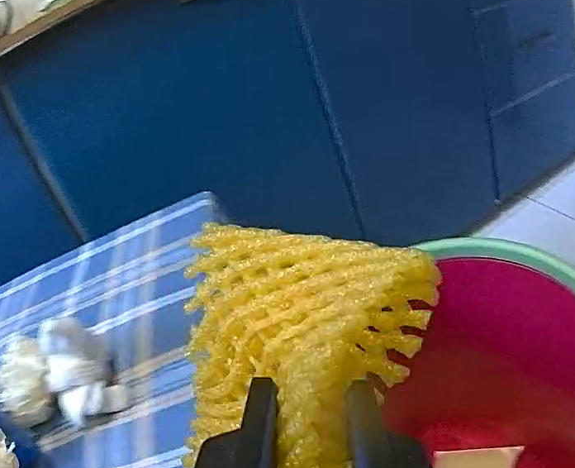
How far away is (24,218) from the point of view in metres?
0.712

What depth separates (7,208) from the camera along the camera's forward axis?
2.276 feet

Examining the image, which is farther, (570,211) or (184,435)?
(570,211)

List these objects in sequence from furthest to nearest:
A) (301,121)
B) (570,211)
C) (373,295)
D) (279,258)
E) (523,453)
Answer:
1. (570,211)
2. (301,121)
3. (523,453)
4. (279,258)
5. (373,295)

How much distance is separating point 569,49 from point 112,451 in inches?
51.69

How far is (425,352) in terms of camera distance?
16.08 inches

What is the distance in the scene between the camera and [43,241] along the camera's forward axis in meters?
0.737

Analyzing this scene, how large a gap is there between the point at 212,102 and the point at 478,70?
58.2 cm

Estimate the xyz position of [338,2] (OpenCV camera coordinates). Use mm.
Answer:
(83, -397, 804)

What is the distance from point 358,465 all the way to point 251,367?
0.160ft

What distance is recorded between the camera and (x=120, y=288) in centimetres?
44.2

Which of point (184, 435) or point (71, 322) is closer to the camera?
point (184, 435)

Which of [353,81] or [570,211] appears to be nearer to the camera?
[353,81]

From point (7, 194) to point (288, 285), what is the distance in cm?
70.1

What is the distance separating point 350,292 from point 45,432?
30.3 centimetres

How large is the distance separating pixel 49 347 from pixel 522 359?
0.362m

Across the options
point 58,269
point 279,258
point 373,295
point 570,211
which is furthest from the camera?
point 570,211

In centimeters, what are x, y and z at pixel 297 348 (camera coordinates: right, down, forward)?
(0.2, 2.7, 11.6)

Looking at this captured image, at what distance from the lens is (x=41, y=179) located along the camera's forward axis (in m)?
0.705

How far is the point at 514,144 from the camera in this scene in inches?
44.22

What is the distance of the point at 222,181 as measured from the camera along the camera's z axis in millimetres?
839

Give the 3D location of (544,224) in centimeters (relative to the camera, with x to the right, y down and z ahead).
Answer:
(62.2, -3.0, 111.9)

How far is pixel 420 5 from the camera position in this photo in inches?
34.36
